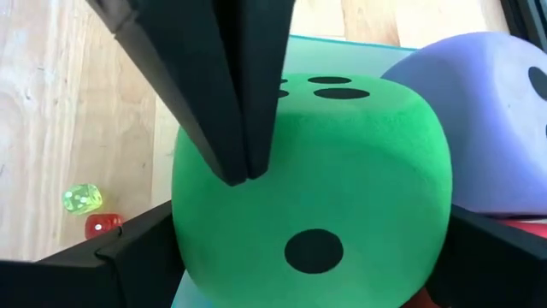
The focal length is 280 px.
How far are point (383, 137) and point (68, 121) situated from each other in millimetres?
181

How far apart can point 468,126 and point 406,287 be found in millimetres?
69

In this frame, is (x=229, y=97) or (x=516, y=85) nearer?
(x=229, y=97)

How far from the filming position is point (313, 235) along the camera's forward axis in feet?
0.250

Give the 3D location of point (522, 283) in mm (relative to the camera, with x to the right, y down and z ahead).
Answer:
(55, 28, 61)

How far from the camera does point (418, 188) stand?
73mm

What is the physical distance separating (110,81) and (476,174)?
20.2 cm

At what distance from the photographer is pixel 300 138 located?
0.069 m

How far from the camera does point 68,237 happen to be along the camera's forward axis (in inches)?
5.98

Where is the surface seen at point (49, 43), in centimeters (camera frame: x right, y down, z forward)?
(-14.4, -7.2, 17.6)

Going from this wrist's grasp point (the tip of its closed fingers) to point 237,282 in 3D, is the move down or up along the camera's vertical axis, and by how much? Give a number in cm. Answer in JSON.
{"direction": "down", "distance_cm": 1.8}

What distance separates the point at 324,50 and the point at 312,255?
17.2 centimetres

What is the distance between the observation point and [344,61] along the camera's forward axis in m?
0.209

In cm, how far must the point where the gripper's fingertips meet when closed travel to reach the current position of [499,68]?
10.0

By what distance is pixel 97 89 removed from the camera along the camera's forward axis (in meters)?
0.174

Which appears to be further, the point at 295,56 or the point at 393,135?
the point at 295,56

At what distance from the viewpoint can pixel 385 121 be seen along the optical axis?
0.072 meters

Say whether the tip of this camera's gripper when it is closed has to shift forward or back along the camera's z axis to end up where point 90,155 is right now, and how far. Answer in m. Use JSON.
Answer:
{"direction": "forward", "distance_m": 0.055}

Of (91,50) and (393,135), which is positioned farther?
(91,50)

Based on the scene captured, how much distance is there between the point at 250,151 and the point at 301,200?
2.2cm

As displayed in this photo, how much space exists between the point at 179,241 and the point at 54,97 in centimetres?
15.1

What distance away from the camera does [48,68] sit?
17.2 centimetres

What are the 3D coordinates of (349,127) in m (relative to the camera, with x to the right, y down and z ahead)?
(0.019, -0.007, 0.071)

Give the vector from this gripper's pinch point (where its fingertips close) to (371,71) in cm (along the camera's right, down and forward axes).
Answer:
(6.3, -8.3, 10.2)

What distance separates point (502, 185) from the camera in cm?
10.1

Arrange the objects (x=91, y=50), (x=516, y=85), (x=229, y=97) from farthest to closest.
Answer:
(x=91, y=50) > (x=516, y=85) > (x=229, y=97)

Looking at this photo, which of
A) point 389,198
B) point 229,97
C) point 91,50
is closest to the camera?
point 229,97
